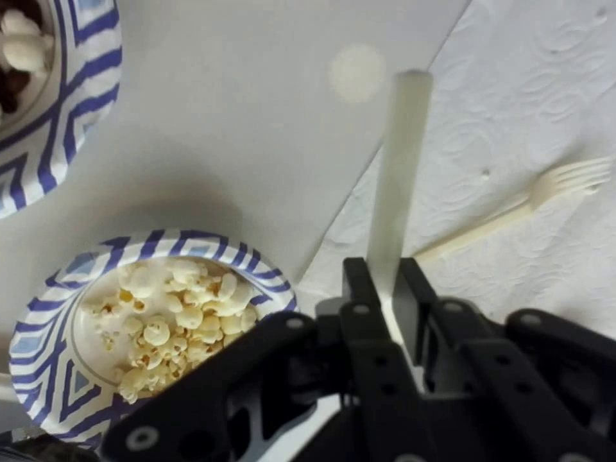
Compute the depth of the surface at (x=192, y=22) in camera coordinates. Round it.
About 21cm
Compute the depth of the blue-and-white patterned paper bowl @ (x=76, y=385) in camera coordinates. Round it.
About 26cm
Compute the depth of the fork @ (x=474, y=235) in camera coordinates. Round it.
About 33cm
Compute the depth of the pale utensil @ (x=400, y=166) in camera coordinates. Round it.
About 15cm
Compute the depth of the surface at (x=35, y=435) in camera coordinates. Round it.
About 26cm
